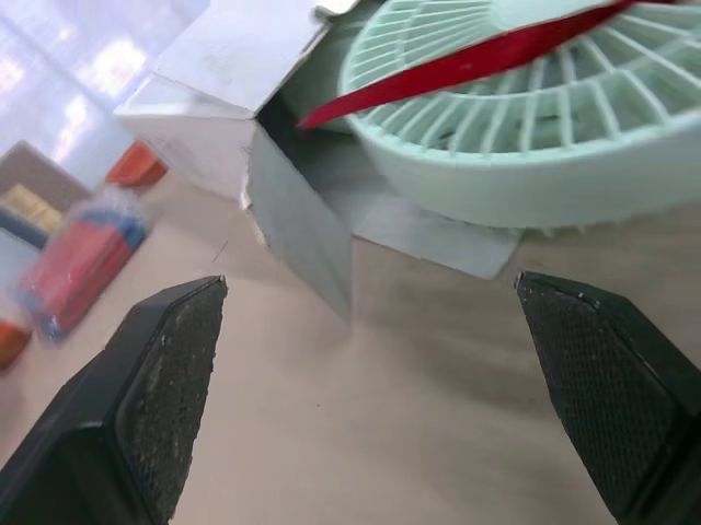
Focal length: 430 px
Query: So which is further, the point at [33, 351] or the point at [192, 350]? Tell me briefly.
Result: The point at [33, 351].
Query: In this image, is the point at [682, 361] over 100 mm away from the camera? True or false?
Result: false
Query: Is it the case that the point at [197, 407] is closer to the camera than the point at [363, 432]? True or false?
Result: true
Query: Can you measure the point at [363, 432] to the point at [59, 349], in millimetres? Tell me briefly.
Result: Around 310 mm, point to point.
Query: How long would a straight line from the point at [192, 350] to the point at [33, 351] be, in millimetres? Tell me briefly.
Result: Around 387 mm, point to point.
